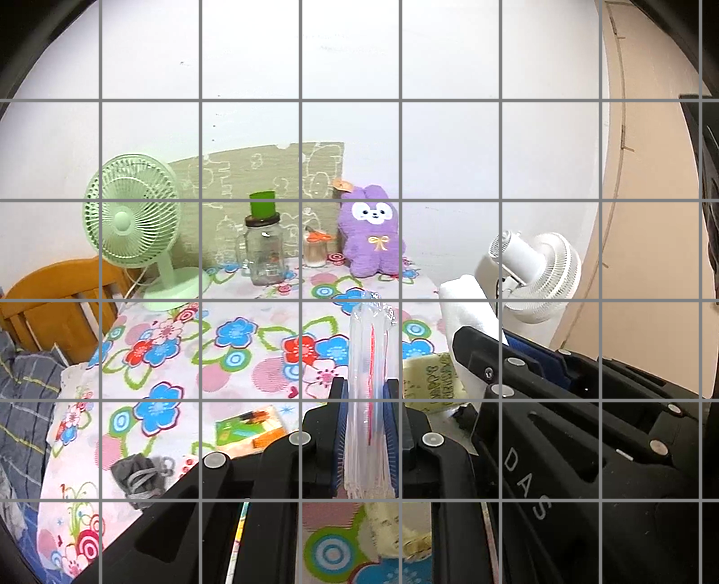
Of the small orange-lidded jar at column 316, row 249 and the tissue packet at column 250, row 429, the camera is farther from the small orange-lidded jar.
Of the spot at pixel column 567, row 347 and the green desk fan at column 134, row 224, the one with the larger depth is the spot at pixel column 567, row 347.
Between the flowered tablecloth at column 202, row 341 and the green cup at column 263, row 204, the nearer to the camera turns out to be the flowered tablecloth.
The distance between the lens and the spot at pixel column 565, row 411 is 6.2 cm.
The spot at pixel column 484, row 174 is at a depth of 66.1 cm.
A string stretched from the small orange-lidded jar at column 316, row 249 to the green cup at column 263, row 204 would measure 16.4 cm.
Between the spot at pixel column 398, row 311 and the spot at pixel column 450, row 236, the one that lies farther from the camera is the spot at pixel column 450, row 236.
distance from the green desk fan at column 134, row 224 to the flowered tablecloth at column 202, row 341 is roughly 23.4 cm
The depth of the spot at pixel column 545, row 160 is 66.2 cm.
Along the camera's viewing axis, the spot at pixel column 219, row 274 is 58.5 cm out.
